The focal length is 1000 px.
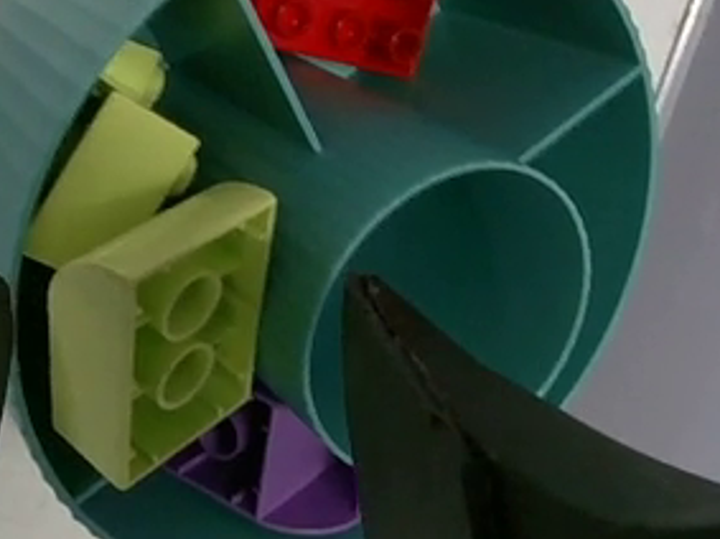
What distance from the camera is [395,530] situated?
0.111m

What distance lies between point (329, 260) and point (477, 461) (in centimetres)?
8.1

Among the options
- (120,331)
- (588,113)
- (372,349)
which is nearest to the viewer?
(372,349)

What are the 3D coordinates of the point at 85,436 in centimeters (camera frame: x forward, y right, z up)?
(16.4, -4.6, -2.8)

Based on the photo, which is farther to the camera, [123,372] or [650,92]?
[650,92]

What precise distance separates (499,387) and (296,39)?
13.6cm

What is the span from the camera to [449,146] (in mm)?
177

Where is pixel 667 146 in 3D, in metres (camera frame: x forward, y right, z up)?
(0.418, 0.122, 0.050)

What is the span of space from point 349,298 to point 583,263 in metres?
0.068

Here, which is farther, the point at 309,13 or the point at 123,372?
the point at 309,13

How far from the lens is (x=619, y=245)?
0.783ft

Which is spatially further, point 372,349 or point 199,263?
point 199,263

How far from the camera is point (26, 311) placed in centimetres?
16.9

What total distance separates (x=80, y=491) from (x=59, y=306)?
46 mm

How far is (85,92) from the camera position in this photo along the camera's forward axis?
149 millimetres

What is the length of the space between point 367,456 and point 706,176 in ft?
1.043

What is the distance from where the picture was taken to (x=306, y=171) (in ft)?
0.575

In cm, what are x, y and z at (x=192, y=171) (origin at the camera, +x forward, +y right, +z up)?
(17.3, -3.0, 1.7)

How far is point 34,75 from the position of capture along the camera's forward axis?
165 mm

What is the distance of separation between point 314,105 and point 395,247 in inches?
1.85

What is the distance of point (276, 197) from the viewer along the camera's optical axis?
175 millimetres

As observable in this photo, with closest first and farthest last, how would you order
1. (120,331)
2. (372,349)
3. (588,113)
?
1. (372,349)
2. (120,331)
3. (588,113)

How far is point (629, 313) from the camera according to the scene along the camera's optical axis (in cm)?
43.2
